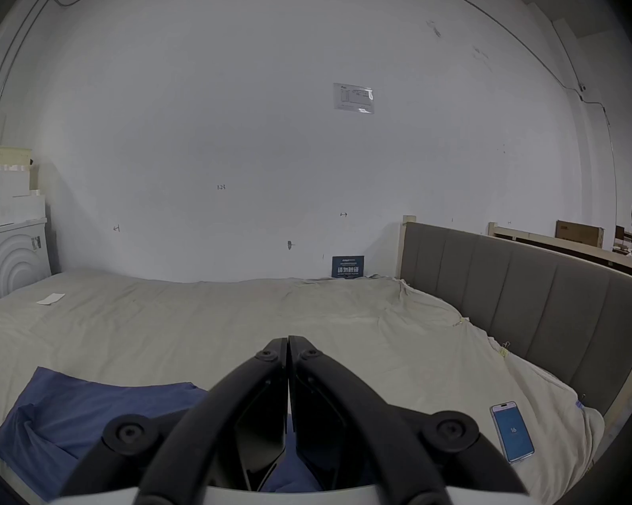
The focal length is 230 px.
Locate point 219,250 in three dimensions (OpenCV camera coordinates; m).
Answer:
(-0.474, -0.006, 1.047)

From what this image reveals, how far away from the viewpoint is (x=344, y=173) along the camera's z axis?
108.1 cm

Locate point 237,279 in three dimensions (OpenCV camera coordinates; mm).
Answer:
(-393, 139, 1094)

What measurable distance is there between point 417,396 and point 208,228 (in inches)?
41.57

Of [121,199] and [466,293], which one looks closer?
[466,293]

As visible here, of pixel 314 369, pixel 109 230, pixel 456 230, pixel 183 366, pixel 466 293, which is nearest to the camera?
pixel 314 369

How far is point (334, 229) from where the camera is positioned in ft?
3.711

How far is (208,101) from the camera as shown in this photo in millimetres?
873

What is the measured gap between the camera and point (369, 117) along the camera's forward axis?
3.409 feet

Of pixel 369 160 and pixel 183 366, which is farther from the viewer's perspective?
pixel 369 160

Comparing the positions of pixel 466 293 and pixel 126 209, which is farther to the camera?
pixel 126 209

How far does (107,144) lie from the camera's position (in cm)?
78.9

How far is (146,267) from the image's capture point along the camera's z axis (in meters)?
0.986

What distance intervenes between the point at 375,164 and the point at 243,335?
3.282 ft

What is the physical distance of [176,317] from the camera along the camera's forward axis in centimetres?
64.1

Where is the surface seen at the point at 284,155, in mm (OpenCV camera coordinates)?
(-145, -465, 1009)

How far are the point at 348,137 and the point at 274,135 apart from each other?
37.2cm

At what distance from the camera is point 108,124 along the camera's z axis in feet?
2.492

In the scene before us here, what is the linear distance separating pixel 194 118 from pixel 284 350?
3.964 ft

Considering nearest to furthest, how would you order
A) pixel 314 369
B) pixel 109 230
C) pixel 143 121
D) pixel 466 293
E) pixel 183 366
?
1. pixel 314 369
2. pixel 183 366
3. pixel 466 293
4. pixel 143 121
5. pixel 109 230

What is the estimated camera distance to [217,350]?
1.685 feet

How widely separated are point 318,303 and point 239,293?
0.329 metres

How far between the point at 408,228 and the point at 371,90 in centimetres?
77.3
